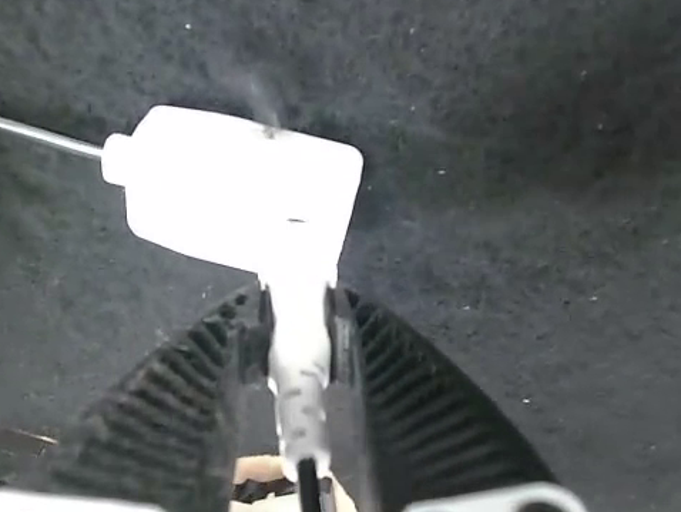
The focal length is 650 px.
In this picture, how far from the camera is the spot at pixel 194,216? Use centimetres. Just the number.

14.6

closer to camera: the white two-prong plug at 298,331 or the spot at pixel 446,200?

white two-prong plug at 298,331

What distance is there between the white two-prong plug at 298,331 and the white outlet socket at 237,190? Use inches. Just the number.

1.4

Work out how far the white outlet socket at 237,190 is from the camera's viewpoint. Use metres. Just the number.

0.140

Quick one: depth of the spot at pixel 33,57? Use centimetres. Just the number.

13.7

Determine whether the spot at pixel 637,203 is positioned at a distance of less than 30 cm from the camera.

yes

